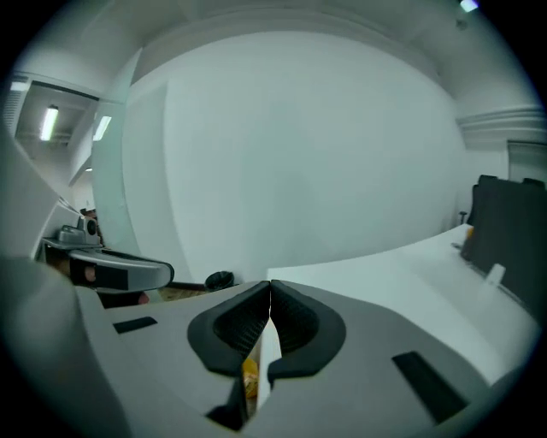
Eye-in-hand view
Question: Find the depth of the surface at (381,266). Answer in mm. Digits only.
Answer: 277

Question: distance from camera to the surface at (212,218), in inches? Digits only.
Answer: 38.2

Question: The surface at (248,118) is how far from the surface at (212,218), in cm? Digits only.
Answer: 80.5

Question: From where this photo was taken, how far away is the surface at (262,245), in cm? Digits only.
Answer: 102.3

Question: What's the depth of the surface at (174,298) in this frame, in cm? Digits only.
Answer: 98.3

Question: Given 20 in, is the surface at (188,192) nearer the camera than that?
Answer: No

